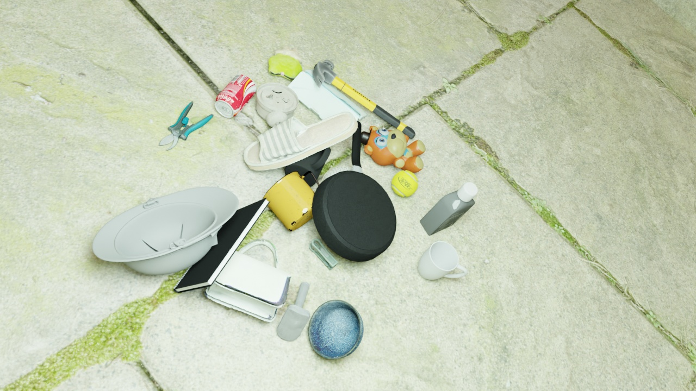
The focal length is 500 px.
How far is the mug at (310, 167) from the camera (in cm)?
115.3
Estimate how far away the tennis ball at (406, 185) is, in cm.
123.5
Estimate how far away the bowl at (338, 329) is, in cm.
99.2
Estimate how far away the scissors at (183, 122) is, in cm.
115.2
